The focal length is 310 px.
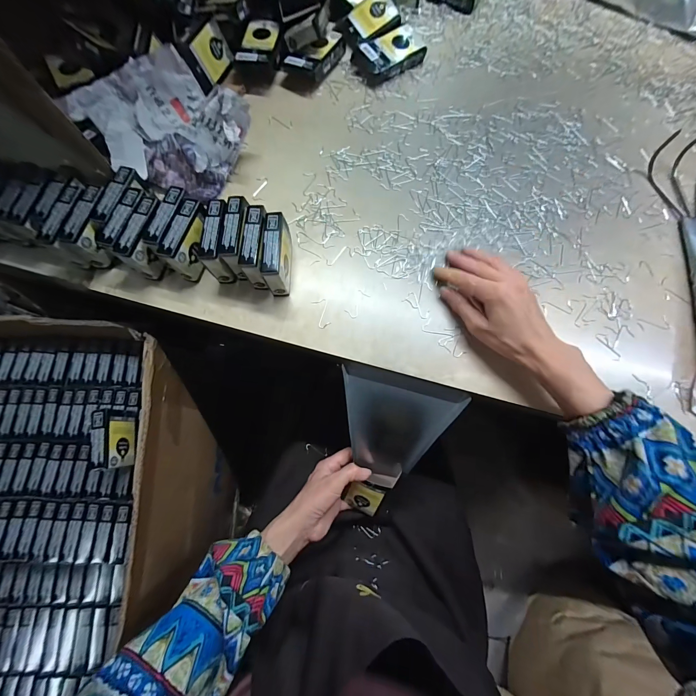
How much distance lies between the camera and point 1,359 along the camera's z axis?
1.463 ft

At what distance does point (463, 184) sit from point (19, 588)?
80.8 centimetres

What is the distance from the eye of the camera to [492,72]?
0.462 metres

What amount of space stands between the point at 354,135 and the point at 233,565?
0.546 meters

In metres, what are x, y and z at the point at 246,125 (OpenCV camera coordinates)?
(-0.126, -0.276, 0.384)

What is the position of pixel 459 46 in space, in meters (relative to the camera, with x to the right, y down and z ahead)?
(0.173, -0.467, 0.478)

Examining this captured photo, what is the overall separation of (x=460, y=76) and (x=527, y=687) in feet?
4.128

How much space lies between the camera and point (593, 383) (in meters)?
0.281

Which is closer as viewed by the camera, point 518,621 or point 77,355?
point 77,355

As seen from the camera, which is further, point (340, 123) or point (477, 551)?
point (477, 551)

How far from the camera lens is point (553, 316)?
0.362 metres

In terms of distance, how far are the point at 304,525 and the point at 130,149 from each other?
1.653ft

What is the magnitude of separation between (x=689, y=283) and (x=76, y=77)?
0.799 meters

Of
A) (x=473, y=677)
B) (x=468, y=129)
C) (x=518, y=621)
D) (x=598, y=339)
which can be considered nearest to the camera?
(x=473, y=677)

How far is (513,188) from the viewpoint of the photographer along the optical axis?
40.8 centimetres

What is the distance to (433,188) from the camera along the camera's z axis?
16.11 inches

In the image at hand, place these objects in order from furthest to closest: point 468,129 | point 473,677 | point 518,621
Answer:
point 518,621
point 468,129
point 473,677

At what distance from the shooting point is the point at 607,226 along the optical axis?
1.289ft

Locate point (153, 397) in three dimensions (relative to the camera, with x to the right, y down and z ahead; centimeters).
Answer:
(-24.3, 6.2, 38.6)

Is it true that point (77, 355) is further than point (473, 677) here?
Yes

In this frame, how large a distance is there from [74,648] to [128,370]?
1.245 ft

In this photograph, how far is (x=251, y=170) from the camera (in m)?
0.419

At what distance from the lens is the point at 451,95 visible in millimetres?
452
